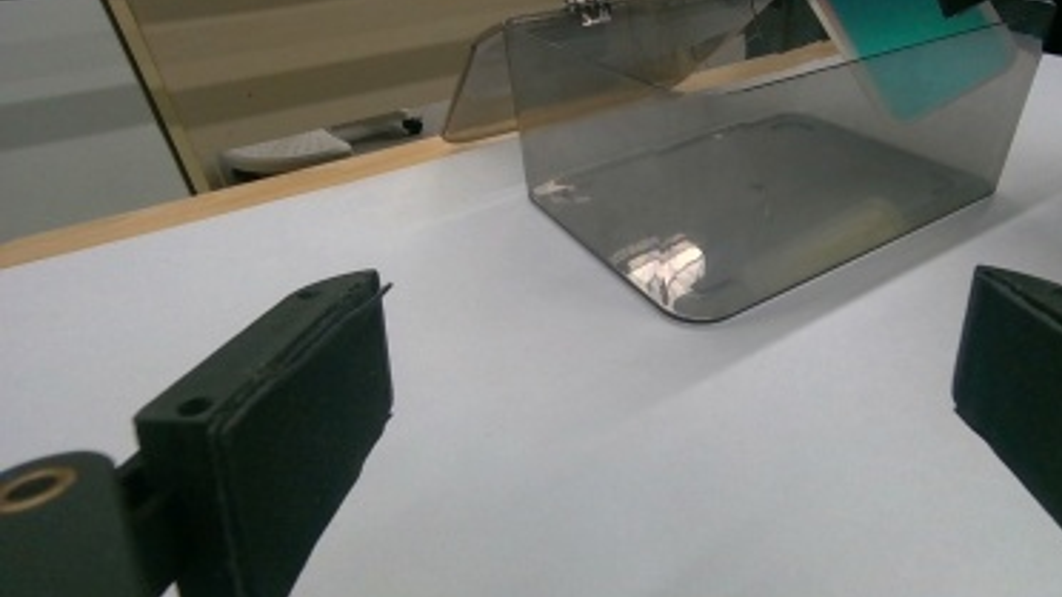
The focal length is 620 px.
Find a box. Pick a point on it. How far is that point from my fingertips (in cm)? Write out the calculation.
Where the fingertips would meet: pixel (659, 298), depth: about 11.4 cm
Box: pixel (737, 152), depth: about 21.6 cm
Ahead = object depth - fingertip depth = 21.6 - 11.4 = 10.2 cm
Right of the fingertips: about 3.6 cm
Down from the fingertips: about -4.4 cm
Straight-line distance = sqrt(ahead^2 + right^2 + down^2) = sqrt(10.2^2 + 3.6^2 + (-4.4)^2) = 11.7 cm
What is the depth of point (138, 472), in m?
0.061
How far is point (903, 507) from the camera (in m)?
0.182
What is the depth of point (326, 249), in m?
0.325
